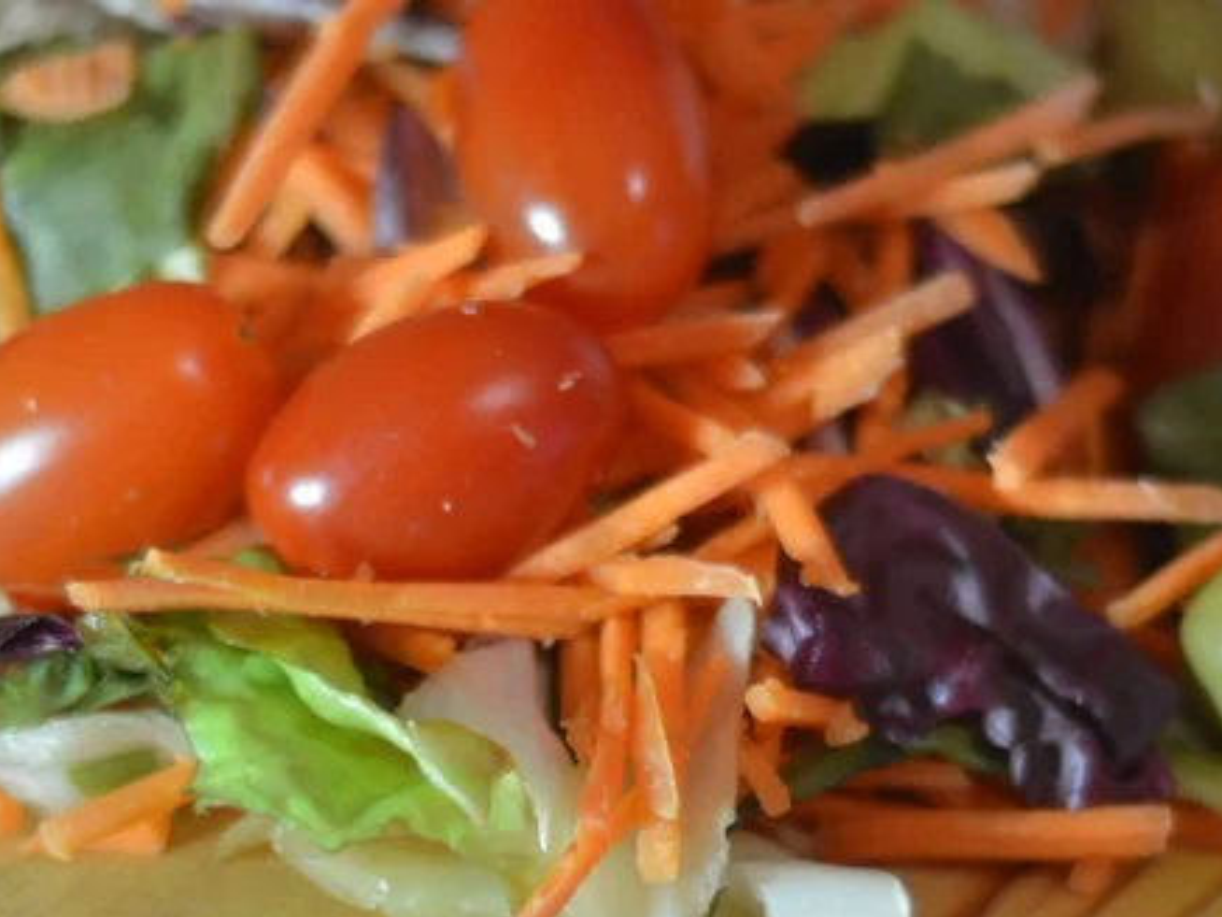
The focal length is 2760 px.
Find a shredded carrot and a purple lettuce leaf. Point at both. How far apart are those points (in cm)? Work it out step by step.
Shredded carrot: at (993, 834), depth ~ 21.8 cm
Purple lettuce leaf: at (973, 649), depth ~ 22.5 cm
Difference in the image plane ~ 1.5 cm
Depth difference = 22.5 - 21.8 = 0.7 cm
Straight-line distance = sqrt(difference in the image plane**2 + depth difference**2) = sqrt(1.5**2 + 0.7**2) = 1.7 cm
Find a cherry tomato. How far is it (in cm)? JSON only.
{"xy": [91, 438], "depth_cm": 22.1}
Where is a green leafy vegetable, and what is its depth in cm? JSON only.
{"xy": [127, 172], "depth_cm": 24.3}
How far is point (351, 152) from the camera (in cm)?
24.1
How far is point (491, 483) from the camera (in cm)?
21.6
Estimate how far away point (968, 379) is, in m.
0.247
